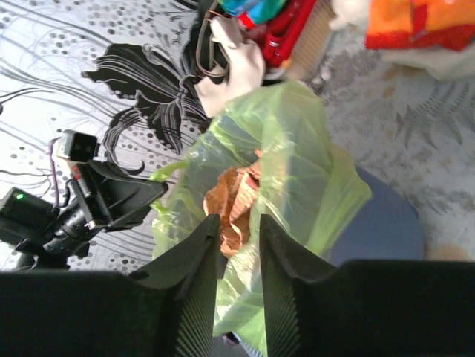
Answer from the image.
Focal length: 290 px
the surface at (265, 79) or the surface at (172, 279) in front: The surface at (172, 279).
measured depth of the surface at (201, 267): 8 cm.
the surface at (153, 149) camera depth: 86 cm.
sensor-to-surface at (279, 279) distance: 7 cm.
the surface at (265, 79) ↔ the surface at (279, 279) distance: 66 cm.
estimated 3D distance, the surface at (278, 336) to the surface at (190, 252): 4 cm.
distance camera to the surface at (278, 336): 8 cm.
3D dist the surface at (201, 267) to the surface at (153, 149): 82 cm.
